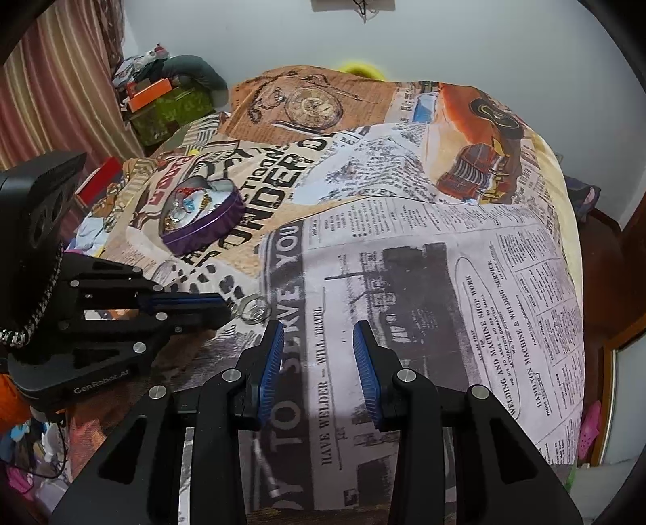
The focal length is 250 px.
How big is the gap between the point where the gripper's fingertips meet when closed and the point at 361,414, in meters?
0.049

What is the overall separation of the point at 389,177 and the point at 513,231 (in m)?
0.140

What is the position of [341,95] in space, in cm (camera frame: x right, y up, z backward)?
(6.6, 41.9, -50.3)

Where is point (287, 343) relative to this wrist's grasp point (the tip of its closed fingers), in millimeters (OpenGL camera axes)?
(-17, -8, -11)

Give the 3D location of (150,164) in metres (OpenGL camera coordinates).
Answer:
(-0.659, 0.413, -0.782)

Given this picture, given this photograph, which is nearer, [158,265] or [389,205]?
[389,205]

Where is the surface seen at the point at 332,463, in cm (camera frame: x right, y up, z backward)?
(0.8, -9.3, -9.1)

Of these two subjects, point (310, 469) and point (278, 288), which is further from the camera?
point (278, 288)

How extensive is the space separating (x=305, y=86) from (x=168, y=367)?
23.95 inches

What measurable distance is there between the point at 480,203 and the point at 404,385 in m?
0.240

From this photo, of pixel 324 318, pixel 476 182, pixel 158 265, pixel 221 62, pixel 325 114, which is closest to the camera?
pixel 324 318

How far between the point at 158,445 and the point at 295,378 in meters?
0.087

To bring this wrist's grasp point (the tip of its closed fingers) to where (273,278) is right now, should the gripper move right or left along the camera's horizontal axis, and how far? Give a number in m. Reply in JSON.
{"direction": "left", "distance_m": 0.030}

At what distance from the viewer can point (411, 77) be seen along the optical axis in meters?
0.926

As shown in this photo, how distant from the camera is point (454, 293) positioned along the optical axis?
0.166m

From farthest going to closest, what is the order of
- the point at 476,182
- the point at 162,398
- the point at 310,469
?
the point at 476,182 > the point at 310,469 > the point at 162,398

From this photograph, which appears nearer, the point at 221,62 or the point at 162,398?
the point at 162,398

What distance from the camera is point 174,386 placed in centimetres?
12.2

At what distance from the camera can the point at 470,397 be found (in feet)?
0.200

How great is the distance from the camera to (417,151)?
301mm

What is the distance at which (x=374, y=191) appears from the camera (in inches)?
8.34

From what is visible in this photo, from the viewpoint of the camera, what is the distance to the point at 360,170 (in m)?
0.267

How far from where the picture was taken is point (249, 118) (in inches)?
18.82

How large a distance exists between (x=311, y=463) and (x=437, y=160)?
36.0 centimetres

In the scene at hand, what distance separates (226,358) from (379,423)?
0.337ft

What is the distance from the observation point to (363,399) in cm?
11.7

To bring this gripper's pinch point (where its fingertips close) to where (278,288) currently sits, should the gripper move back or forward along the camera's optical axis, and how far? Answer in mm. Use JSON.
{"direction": "forward", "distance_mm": 41}
